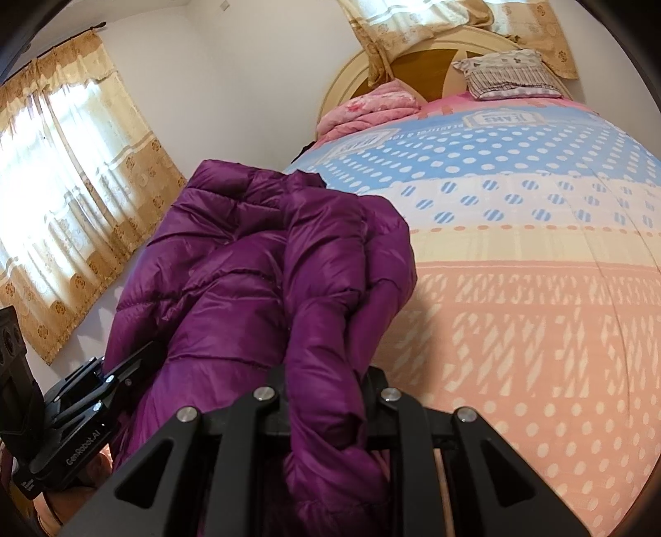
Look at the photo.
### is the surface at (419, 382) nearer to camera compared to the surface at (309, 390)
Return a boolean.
False

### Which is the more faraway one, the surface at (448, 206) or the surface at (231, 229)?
It's the surface at (448, 206).

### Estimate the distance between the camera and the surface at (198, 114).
Roughly 146.7 cm.

